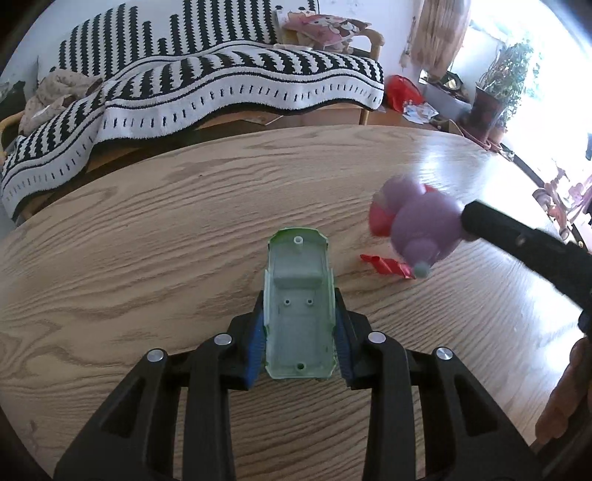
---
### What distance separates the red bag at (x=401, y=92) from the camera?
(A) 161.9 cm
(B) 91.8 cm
A

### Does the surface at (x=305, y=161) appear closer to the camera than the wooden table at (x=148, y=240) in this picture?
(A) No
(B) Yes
A

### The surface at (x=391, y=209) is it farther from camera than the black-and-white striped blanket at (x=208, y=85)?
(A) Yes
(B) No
B

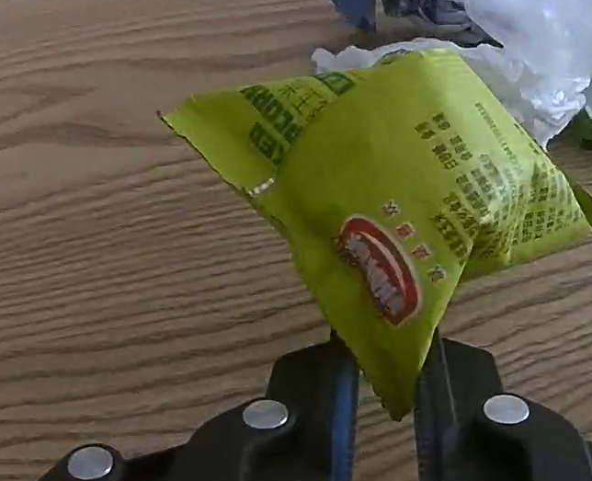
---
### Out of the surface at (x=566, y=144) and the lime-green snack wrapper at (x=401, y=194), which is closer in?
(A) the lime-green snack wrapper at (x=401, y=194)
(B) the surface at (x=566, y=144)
A

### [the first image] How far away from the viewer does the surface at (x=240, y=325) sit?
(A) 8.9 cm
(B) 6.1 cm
A

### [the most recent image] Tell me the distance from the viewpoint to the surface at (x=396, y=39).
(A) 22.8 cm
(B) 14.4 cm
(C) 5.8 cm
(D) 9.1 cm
A

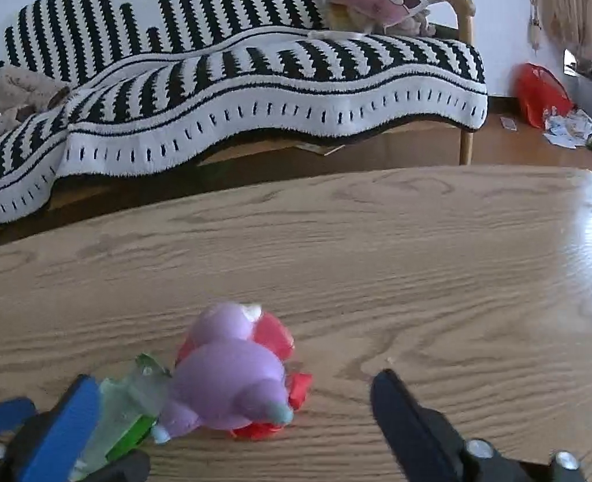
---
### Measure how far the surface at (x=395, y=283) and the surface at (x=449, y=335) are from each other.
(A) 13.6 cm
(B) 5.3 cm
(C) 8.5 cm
B

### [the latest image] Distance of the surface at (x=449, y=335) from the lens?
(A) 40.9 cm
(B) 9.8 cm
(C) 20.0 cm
C

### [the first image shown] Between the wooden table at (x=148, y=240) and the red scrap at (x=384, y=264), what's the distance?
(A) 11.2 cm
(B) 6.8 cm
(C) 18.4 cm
C

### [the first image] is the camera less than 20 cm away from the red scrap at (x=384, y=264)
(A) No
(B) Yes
B

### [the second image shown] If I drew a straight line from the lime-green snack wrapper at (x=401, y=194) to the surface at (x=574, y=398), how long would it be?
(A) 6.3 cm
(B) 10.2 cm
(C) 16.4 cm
B

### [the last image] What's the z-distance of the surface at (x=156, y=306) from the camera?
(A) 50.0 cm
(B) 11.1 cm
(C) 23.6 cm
C

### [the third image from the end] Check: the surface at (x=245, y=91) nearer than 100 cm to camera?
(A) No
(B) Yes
B

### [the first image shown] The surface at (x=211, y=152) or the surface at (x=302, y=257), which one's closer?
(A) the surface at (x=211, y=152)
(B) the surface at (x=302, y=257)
B

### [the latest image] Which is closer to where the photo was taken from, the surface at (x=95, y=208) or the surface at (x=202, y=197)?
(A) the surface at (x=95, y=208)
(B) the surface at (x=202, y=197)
B

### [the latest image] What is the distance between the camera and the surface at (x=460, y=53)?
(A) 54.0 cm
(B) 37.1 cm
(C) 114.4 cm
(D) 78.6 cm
D

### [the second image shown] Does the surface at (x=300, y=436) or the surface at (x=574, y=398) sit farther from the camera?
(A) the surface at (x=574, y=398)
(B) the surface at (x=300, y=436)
A

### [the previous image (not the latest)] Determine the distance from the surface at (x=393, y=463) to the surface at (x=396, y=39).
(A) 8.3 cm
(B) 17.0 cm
B

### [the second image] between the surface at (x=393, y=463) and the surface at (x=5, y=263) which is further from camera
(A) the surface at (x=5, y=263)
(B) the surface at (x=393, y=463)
A

